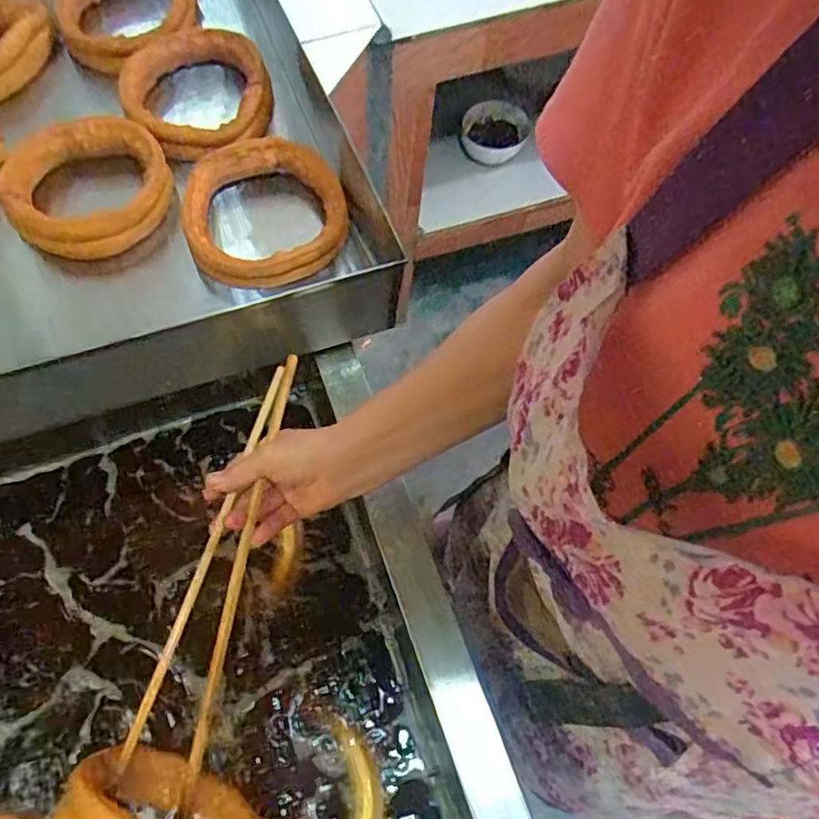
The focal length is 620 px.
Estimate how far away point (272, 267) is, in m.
0.59
